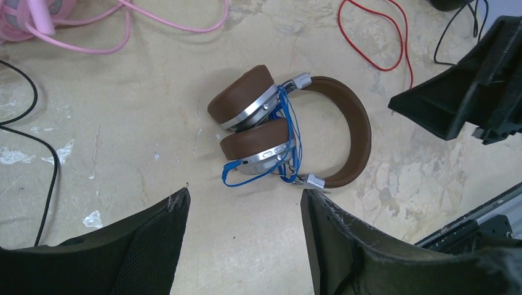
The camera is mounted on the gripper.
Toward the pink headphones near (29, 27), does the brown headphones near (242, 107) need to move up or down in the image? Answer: up
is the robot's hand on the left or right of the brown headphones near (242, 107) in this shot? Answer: right
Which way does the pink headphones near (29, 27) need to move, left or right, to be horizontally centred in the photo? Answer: right
